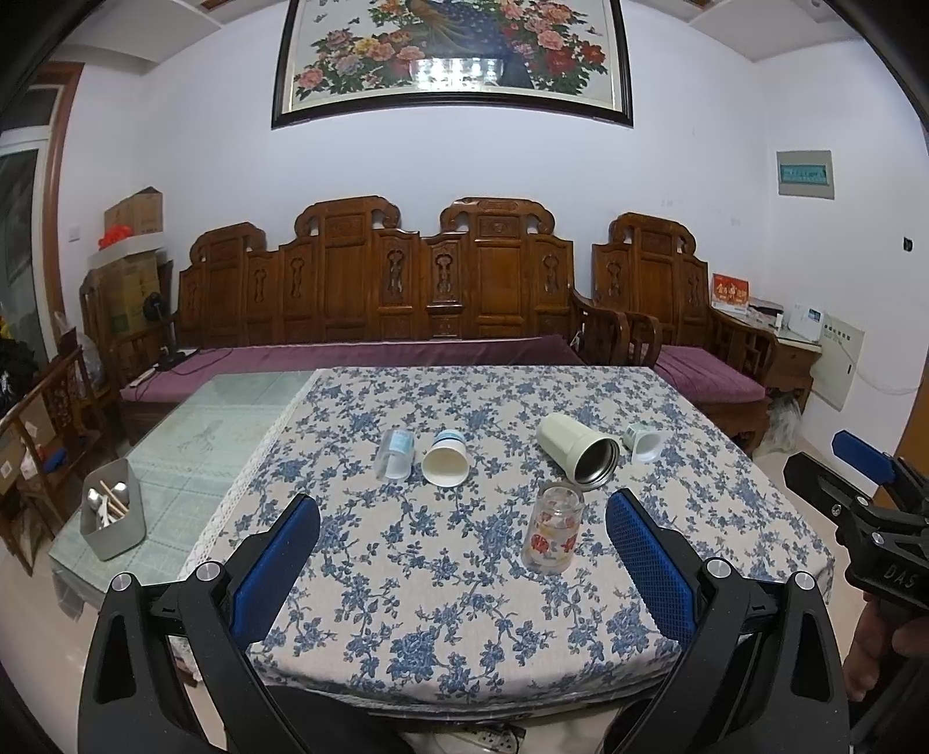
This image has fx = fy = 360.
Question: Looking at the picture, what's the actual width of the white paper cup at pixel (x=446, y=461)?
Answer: 6.7 cm

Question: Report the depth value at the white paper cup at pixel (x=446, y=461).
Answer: 52.3 cm

